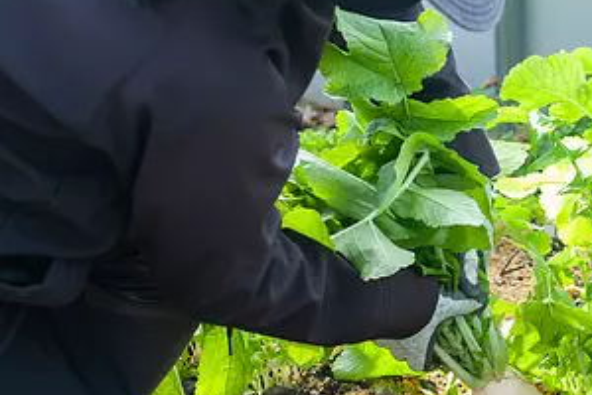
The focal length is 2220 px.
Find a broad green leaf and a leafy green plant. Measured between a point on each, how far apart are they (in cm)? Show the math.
Broad green leaf: at (385, 56), depth ≈ 248.8 cm
Leafy green plant: at (391, 218), depth ≈ 251.9 cm
Gap across the image ≈ 18.1 cm
Depth gap = 251.9 - 248.8 = 3.1 cm
Distance = √(gap across the image² + depth gap²) = √(18.1² + 3.1²) = 18.4 cm
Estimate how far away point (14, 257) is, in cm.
214.1
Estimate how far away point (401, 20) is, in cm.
253.2
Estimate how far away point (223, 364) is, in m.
2.72
